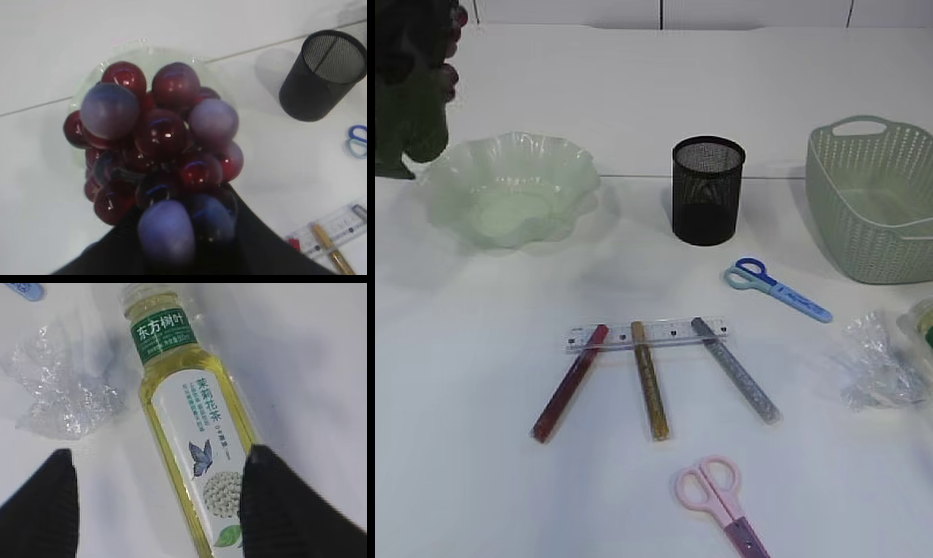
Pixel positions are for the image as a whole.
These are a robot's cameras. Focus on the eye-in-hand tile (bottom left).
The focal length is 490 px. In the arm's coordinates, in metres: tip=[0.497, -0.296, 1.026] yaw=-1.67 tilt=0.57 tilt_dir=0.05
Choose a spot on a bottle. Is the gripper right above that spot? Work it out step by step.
Bottle: at (189, 437)
Spot straight below the gripper: (180, 440)
Error right in the picture ≈ 0.005 m
Error up in the picture ≈ 0.002 m
Picture right, in the arm's axes = (cos(yaw), sin(yaw)) = (cos(-1.67), sin(-1.67)) = (-0.099, -0.995)
Picture up, in the arm's axes = (-sin(yaw), cos(yaw)) = (0.995, -0.099)
Move = error right × picture right + error up × picture up = 0.005 × (-0.099, -0.995) + 0.002 × (0.995, -0.099) = (0.001, -0.005) m
New position = tip + move = (0.497, -0.296) + (0.001, -0.005) = (0.498, -0.301) m
Distance to move = √(0.001² + (-0.005)²) = 0.005 m
Lined up (within 0.02 m)? 0.005 < 0.02, so yes
